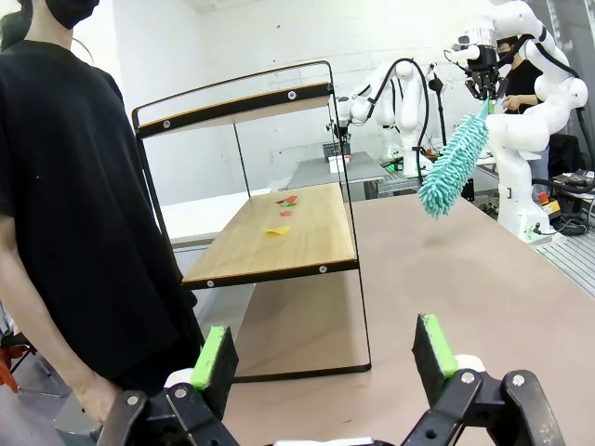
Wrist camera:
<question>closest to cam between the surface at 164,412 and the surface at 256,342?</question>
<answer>the surface at 164,412</answer>
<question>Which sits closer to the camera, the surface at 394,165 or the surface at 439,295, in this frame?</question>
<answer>the surface at 439,295</answer>
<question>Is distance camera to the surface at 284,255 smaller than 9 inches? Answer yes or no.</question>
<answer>no</answer>
